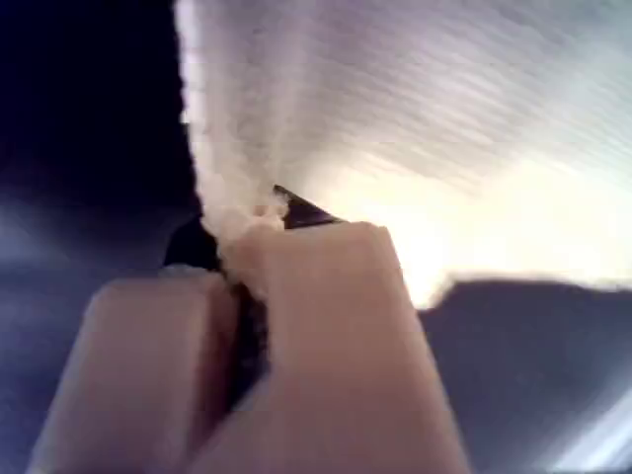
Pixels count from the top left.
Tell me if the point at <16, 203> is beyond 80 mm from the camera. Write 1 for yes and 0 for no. 1
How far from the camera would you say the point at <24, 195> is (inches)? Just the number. 5.8
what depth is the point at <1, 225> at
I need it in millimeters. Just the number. 151
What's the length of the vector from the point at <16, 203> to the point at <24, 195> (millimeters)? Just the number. 4
